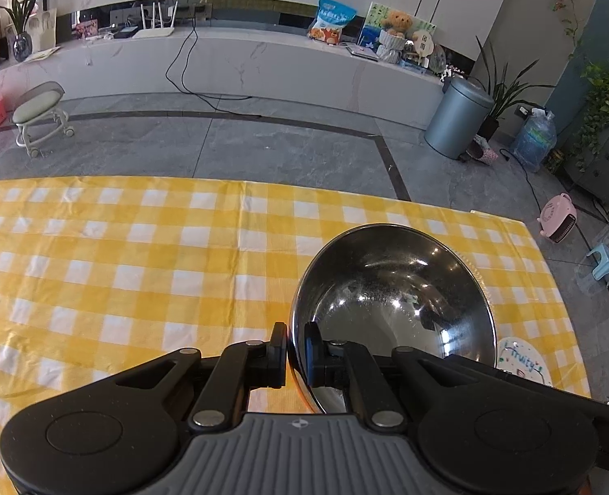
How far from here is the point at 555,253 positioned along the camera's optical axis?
119.0 centimetres

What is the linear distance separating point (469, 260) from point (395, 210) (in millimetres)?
127

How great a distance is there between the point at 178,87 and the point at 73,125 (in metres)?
0.54

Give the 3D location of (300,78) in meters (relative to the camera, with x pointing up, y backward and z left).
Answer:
(0.802, -1.282, 0.016)

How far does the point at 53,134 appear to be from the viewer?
851mm

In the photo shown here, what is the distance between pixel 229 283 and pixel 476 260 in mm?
332

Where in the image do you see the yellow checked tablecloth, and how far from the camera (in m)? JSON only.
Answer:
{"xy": [135, 262], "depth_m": 0.273}

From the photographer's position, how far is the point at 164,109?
115.9 centimetres

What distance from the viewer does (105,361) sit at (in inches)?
8.22

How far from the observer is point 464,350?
0.16m

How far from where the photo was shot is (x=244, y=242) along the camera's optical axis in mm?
317

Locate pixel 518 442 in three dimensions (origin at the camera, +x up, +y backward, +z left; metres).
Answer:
(-0.040, -0.041, -0.045)

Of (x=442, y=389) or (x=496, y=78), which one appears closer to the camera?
(x=442, y=389)

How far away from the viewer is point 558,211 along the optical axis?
1.15 meters

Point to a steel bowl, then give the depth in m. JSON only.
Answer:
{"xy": [396, 295], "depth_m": 0.182}

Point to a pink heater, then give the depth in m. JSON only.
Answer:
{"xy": [559, 217], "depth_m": 1.139}

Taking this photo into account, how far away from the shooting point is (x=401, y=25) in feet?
3.91

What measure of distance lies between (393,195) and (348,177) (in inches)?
7.09

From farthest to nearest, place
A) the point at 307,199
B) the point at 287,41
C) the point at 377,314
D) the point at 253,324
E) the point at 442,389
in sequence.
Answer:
the point at 287,41
the point at 307,199
the point at 253,324
the point at 377,314
the point at 442,389

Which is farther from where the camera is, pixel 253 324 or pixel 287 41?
pixel 287 41

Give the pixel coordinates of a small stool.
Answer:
(41, 116)

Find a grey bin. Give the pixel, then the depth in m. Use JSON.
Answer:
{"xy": [457, 120], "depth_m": 1.268}
